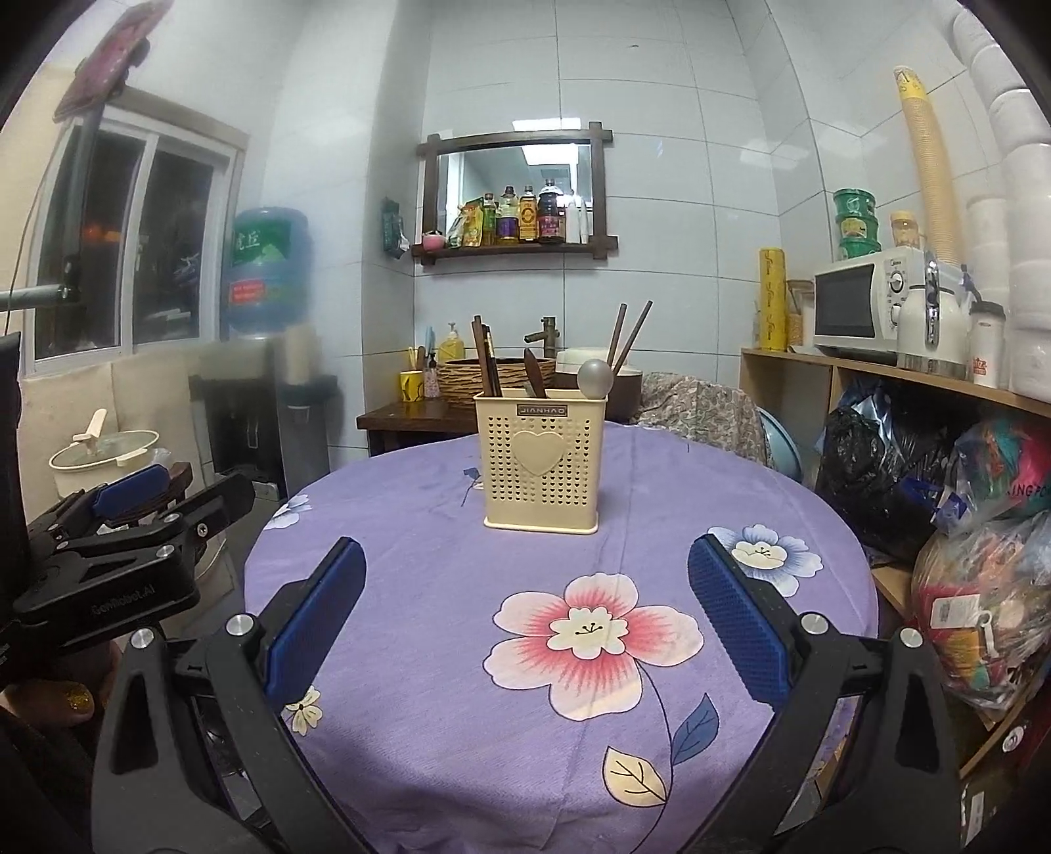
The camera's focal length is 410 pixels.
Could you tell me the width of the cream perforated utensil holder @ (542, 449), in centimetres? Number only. 13.0
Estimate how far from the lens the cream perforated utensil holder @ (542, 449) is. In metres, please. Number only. 0.428
